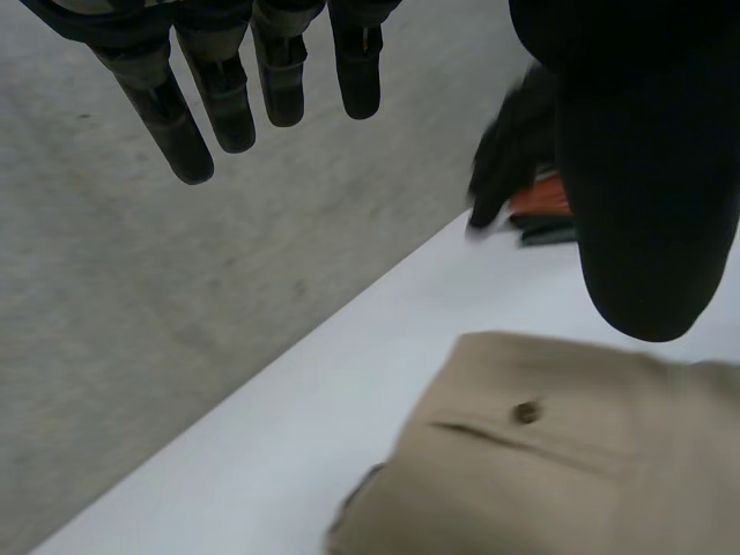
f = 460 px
<question>If you measured straight from point x=206, y=520 to point x=339, y=465 with a ruler, what would you get?</question>
<answer>Around 14.4 centimetres.</answer>
<question>Nearer to camera: point x=205, y=124, or point x=324, y=154?</question>
<answer>Point x=205, y=124.</answer>
<question>need distance point x=250, y=354 to point x=16, y=327</question>
<answer>Around 29.4 centimetres.</answer>
<question>Find the depth of point x=206, y=520.</question>
<answer>Around 42.5 centimetres.</answer>
